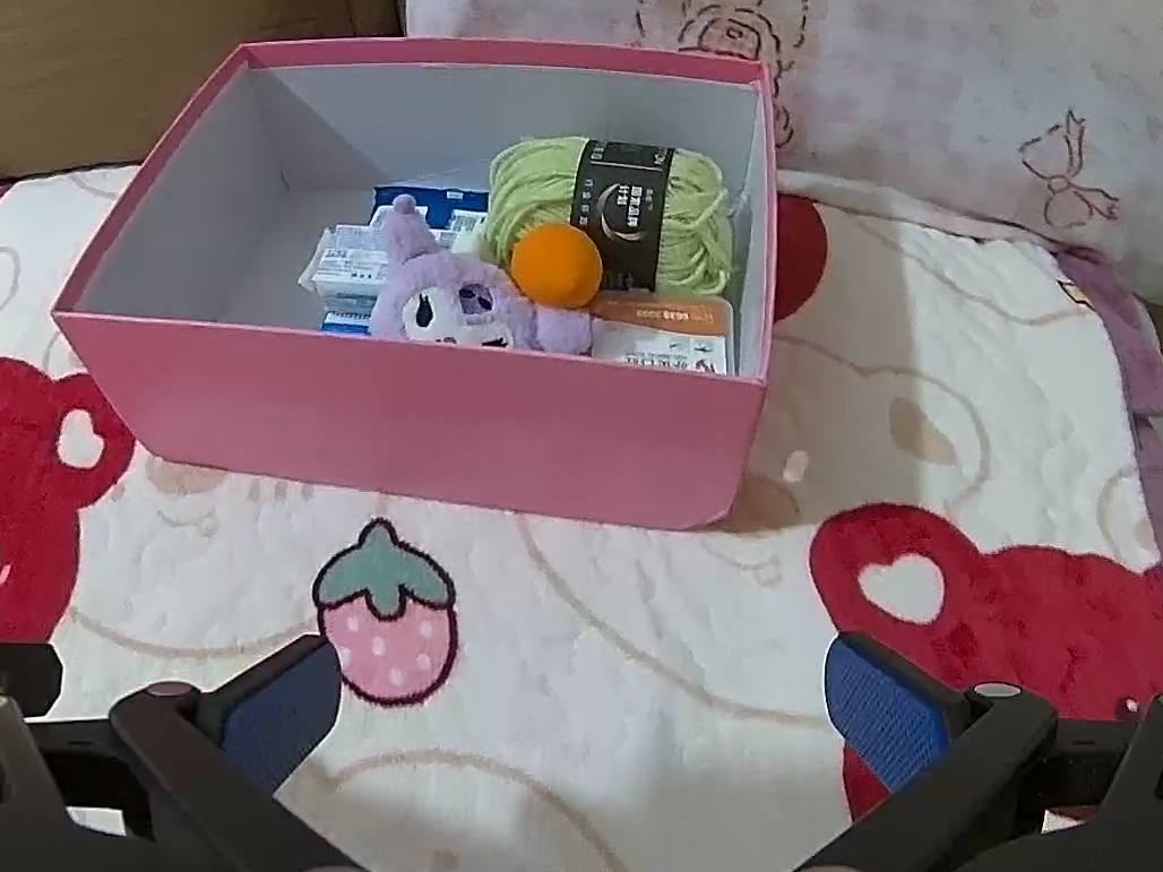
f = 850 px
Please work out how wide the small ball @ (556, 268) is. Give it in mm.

41 mm

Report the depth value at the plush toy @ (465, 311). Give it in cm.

34.3 cm

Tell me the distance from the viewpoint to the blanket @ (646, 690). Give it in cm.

31.1 cm

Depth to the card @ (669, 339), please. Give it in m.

0.372 m

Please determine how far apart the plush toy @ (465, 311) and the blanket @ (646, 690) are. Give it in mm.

168 mm

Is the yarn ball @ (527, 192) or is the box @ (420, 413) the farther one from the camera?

the yarn ball

